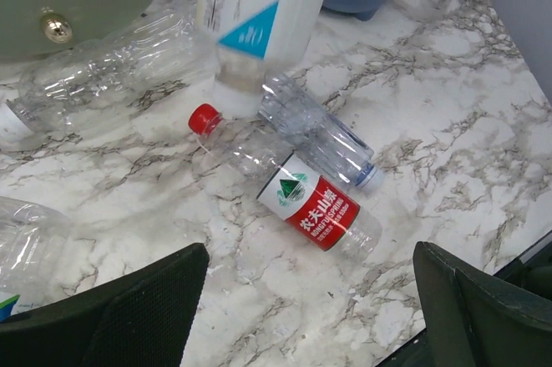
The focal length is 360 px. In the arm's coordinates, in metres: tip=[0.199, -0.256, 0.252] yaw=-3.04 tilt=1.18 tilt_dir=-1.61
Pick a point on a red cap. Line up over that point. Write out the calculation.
Red cap: pixel (205, 119)
Going straight down, the gripper lands at: (240, 286)
Error right in the picture ≈ -0.049 m
Error up in the picture ≈ 0.159 m
Picture right, in the arm's axes = (cos(yaw), sin(yaw)) = (cos(-3.04), sin(-3.04)) = (-0.995, -0.101)
Picture up, in the arm's axes = (-sin(yaw), cos(yaw)) = (0.101, -0.995)
Move = error right * picture right + error up * picture up = -0.049 * (-0.995, -0.101) + 0.159 * (0.101, -0.995) = (0.065, -0.153) m
Goal = tip + move = (0.199, -0.256) + (0.065, -0.153) = (0.264, -0.409) m
Distance to move = sqrt(0.065^2 + (-0.153)^2) = 0.166 m
Lined up before the move (within 0.02 m)? 0.166 >= 0.02, so no
